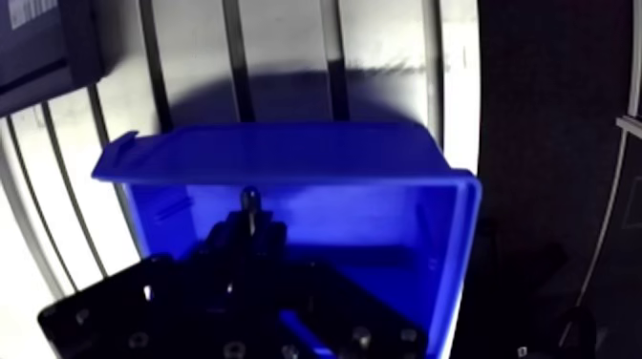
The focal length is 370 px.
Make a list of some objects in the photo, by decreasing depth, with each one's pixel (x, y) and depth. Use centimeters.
blue plastic bin: [381, 202], 20.6 cm
black box: [49, 49], 17.3 cm

